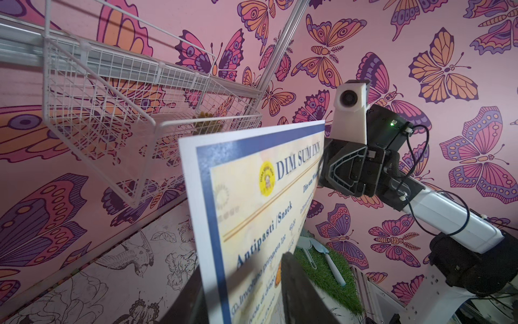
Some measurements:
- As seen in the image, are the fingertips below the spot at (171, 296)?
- Nope.
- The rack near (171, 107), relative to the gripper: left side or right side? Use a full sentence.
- Aligning the TCP with the rack near (171, 107) requires a shift to the left.
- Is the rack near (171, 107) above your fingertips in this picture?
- Yep.
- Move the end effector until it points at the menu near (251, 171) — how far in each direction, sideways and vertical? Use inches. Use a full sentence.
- To line the gripper up with the menu, it should move 0.0 inches right and 1.9 inches up.
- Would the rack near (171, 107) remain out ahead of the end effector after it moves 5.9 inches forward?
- yep
